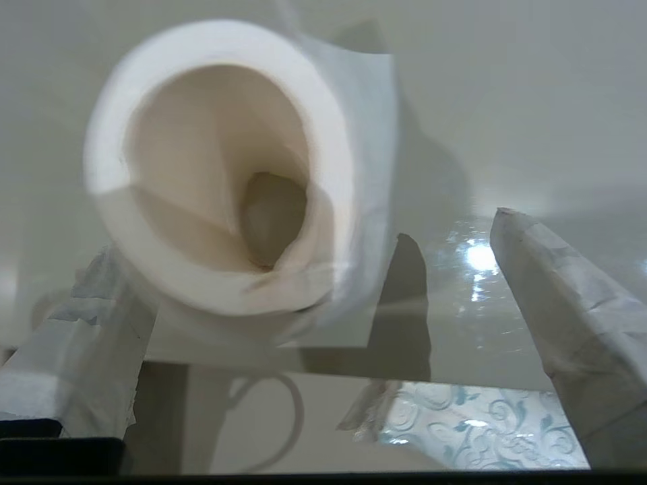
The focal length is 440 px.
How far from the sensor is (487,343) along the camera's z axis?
189 millimetres

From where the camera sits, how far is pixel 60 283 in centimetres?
19.5

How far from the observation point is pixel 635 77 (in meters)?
0.195

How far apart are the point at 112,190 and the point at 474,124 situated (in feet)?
0.503

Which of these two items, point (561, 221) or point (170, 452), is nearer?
point (561, 221)

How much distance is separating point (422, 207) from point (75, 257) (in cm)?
16.0

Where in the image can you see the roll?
(218, 168)

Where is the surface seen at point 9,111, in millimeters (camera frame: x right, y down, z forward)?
(-152, -64, 202)

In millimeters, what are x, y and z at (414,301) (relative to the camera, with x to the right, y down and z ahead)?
(38, 25, 192)

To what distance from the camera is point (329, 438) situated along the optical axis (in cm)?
39.5

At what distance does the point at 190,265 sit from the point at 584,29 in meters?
0.198

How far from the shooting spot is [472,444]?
12.99 inches

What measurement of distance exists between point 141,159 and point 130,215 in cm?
1.5

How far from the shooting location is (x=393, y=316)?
0.192 metres

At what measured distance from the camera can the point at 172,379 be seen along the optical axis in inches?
16.08

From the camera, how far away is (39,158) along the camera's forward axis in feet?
0.657

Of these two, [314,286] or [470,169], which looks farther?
[470,169]

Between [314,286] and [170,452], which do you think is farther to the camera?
[170,452]
